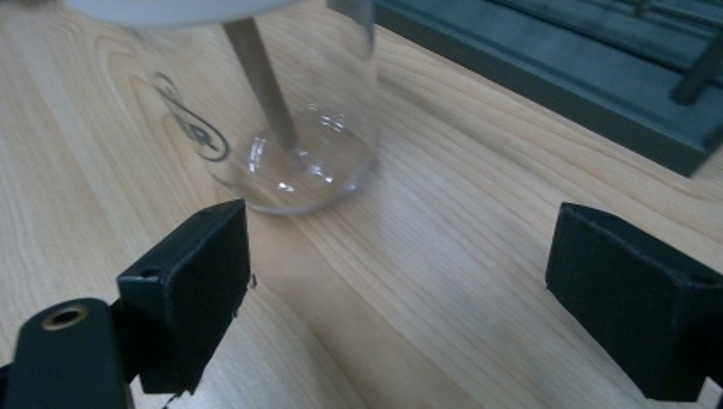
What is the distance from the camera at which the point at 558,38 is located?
17.7cm

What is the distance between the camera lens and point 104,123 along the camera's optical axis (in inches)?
7.79

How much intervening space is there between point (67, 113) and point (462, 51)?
8.70 inches

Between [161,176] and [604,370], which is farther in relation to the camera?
[161,176]

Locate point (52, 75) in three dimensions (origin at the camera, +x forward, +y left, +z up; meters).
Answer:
(0.230, 0.193, 0.080)

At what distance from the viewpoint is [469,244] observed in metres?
0.137

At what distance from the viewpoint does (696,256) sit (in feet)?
0.412

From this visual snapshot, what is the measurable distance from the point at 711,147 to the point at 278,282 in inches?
6.64

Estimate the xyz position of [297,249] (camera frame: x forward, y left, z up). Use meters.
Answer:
(0.141, 0.024, -0.017)

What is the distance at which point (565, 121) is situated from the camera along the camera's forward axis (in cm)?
16.9

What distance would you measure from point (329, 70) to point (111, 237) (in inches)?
4.65

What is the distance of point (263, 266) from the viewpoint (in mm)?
139

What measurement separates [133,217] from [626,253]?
6.79 inches

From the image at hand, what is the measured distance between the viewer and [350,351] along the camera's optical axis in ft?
0.388

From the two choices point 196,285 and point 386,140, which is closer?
point 196,285

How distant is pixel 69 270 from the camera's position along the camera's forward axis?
0.146 m

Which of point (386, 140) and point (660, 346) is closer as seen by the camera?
point (660, 346)

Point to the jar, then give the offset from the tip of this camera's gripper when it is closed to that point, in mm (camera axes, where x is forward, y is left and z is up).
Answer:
(282, 109), offset (-5, 32, 34)
